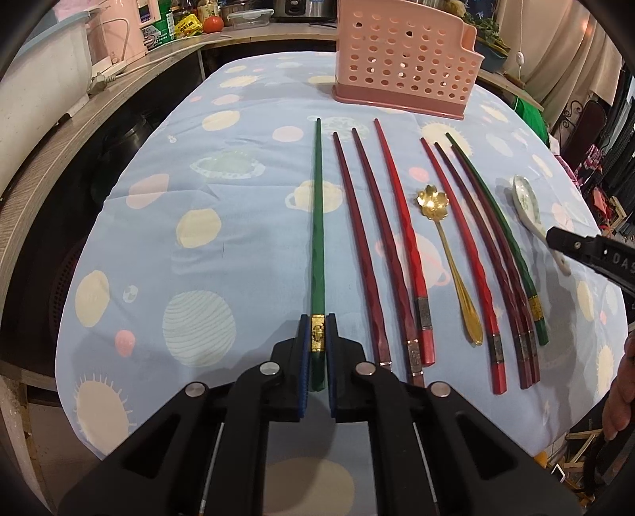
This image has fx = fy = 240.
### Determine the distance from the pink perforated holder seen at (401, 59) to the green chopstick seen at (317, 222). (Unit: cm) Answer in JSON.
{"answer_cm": 22.2}

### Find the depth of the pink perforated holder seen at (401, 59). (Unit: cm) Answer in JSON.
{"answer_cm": 19.3}

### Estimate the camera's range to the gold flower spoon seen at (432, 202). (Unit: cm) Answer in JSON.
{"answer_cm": 16.5}

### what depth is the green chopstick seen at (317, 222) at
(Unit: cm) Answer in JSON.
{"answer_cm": 15.9}

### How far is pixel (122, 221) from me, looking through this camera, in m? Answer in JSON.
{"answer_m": 0.159}

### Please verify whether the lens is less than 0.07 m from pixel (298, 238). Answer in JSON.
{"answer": false}

